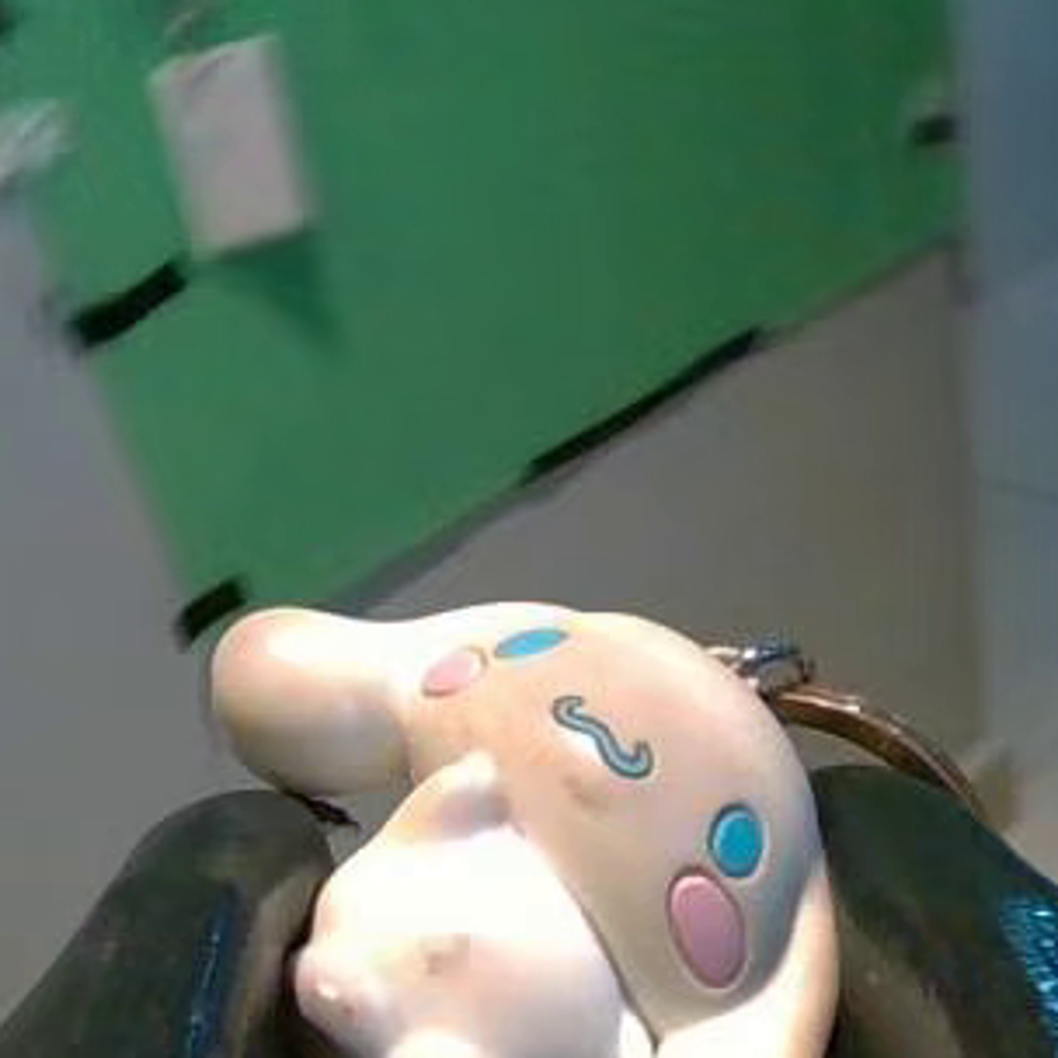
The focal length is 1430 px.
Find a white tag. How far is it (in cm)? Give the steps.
Pixel: (217, 99)
Opposite edges: (172, 162), (293, 130)
Span in the image = sqrt((293 - 172)^2 + (162 - 130)^2) = 125 px
Real span ≈ 5.4 cm
Depth = focal length * real span / span in the image = 1430 * 5.4 / 125 = 61.8 cm
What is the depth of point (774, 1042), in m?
0.08
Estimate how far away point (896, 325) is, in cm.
93.1
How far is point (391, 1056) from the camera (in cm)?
8.1
